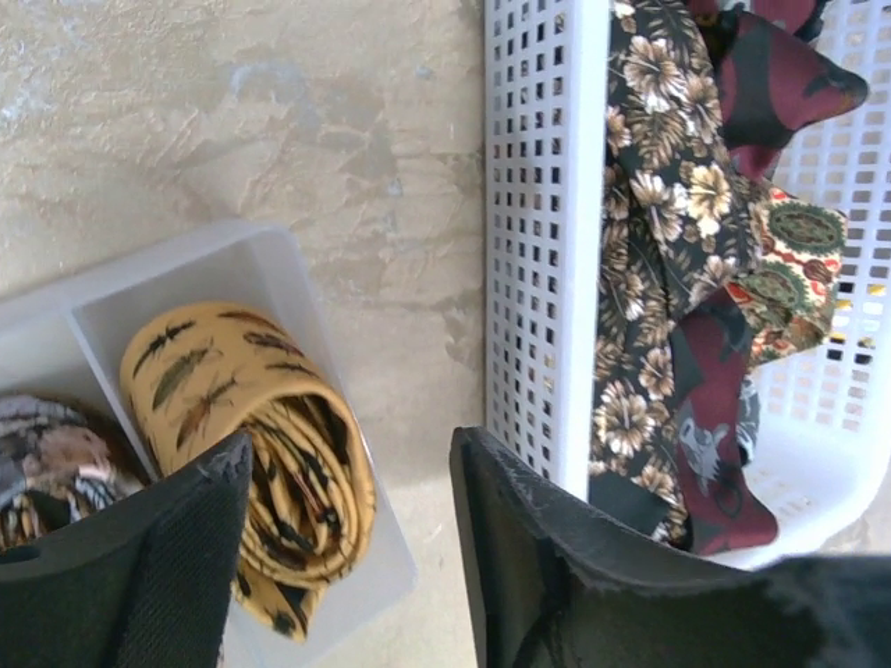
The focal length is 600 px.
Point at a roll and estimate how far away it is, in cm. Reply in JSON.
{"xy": [31, 459], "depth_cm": 16.6}
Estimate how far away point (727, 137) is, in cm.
27.5
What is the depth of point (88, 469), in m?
0.169
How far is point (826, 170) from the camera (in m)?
0.344
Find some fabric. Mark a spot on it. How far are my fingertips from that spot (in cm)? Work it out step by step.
Where the fingertips would meet: pixel (363, 441), depth ≈ 14.8 cm
Fabric: pixel (219, 376), depth ≈ 18.7 cm
Ahead = object depth − fingertip depth = 18.7 − 14.8 = 3.9 cm
Right of the fingertips ≈ -4.7 cm
Down from the fingertips ≈ -1.4 cm
Total distance = √(ahead² + right² + down²) = √(3.9² + (-4.7)² + (-1.4)²) = 6.3 cm
